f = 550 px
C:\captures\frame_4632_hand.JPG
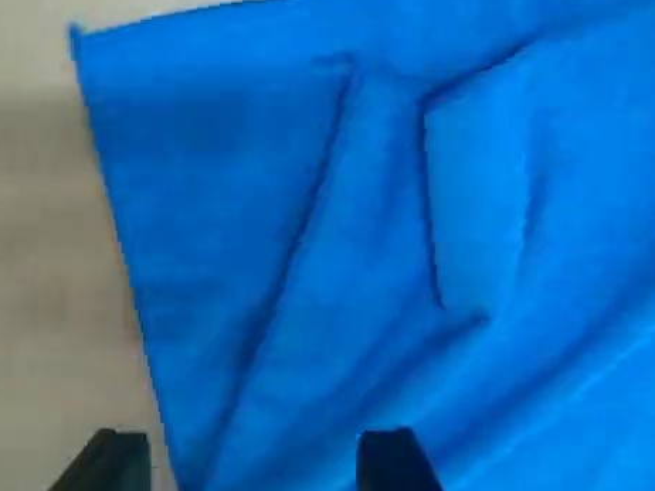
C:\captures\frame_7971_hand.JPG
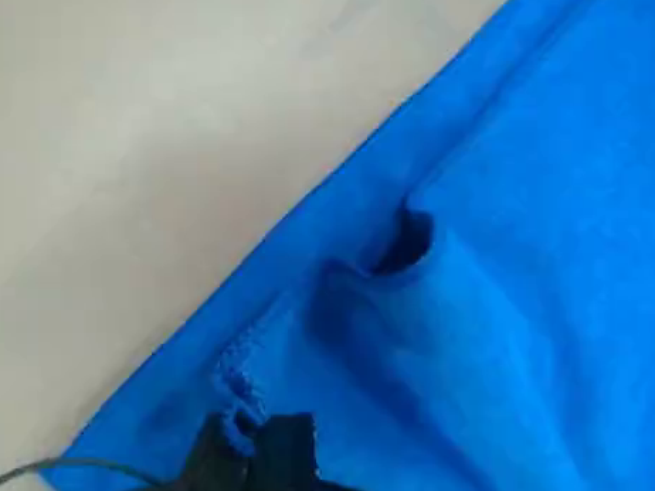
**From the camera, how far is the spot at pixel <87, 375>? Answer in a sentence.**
Looking through the camera, the spot at pixel <87, 375> is about 20.4 centimetres away.

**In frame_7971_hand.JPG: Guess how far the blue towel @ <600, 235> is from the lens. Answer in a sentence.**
The image puts the blue towel @ <600, 235> at a depth of 22.4 centimetres.

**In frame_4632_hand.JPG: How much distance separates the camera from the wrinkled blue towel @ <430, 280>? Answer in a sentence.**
The wrinkled blue towel @ <430, 280> appears at a camera distance of 27.4 centimetres.

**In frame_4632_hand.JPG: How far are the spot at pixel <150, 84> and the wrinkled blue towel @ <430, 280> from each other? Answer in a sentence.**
The spot at pixel <150, 84> and the wrinkled blue towel @ <430, 280> are 15.7 centimetres apart.

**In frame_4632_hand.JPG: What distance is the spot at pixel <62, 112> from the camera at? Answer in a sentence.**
The estimated depth of the spot at pixel <62, 112> from the camera is 22.5 centimetres.

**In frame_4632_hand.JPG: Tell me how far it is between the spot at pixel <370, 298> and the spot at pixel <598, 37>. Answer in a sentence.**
The spot at pixel <598, 37> lies at a distance from the spot at pixel <370, 298> of about 15.3 centimetres.

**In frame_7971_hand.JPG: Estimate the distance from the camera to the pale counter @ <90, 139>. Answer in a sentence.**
The camera sees the pale counter @ <90, 139> at a depth of 19.4 centimetres.

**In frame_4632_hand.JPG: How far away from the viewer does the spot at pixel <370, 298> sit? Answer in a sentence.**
From where the picture was taken, the spot at pixel <370, 298> is about 27.2 centimetres away.

